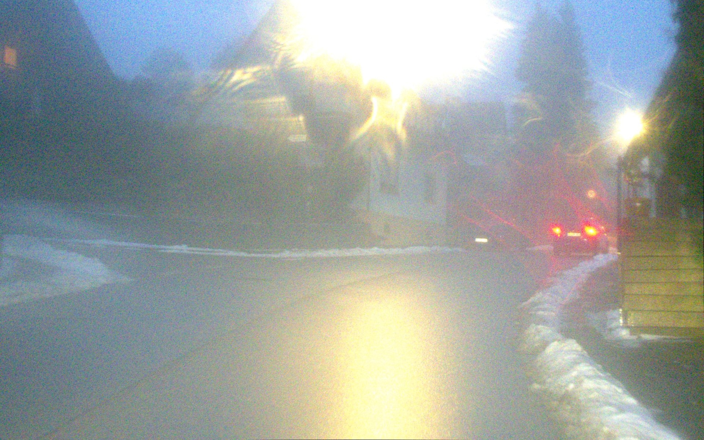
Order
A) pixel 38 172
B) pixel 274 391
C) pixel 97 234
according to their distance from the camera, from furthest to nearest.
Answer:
pixel 38 172 > pixel 97 234 > pixel 274 391

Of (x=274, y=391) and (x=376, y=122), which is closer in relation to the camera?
(x=274, y=391)

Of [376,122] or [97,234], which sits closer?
[97,234]

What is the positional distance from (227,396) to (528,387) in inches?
106

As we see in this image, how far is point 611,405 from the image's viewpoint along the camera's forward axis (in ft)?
30.4

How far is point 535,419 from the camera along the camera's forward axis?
9.40 metres

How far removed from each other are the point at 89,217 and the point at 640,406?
1117 inches

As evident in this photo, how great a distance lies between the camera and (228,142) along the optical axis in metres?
37.4

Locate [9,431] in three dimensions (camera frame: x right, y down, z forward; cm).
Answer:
(-225, 142, 833)

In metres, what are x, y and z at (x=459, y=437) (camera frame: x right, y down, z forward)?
(0.75, 1.51, 8.58)

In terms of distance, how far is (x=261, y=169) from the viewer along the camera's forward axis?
3761cm

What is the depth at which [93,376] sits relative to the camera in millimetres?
11079

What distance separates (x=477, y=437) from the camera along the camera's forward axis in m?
8.57

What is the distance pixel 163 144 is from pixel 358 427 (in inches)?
1131

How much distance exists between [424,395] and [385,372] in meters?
1.41

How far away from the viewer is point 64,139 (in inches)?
1416

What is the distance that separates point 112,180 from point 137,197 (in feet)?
3.16

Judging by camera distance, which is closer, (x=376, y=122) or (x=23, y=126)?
(x=23, y=126)

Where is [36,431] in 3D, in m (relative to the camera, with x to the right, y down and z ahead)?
(-2.05, 1.40, 8.22)

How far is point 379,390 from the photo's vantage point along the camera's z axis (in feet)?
34.7

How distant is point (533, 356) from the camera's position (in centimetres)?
1376

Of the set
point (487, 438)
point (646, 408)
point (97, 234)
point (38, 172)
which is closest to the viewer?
point (487, 438)

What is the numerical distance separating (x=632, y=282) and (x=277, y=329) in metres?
4.46
